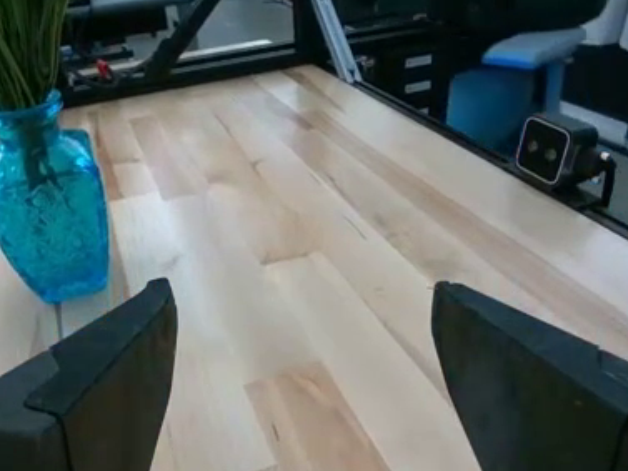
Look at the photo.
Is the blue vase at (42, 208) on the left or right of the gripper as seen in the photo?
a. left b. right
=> a.
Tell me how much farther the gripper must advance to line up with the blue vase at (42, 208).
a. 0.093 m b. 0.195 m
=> b.
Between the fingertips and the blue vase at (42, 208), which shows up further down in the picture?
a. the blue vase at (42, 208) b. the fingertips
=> b.
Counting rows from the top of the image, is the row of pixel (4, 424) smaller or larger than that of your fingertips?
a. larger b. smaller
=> a.
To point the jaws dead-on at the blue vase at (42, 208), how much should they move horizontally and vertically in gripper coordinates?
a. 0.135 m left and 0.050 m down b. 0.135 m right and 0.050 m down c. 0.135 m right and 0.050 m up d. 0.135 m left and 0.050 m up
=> a.
